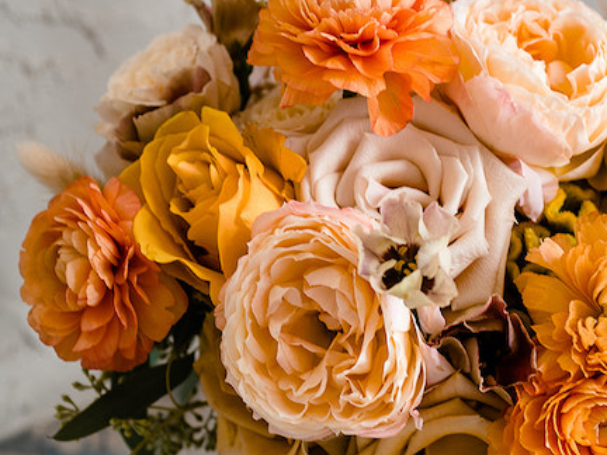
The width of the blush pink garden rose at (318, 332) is 8cm.
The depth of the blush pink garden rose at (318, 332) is 48cm.
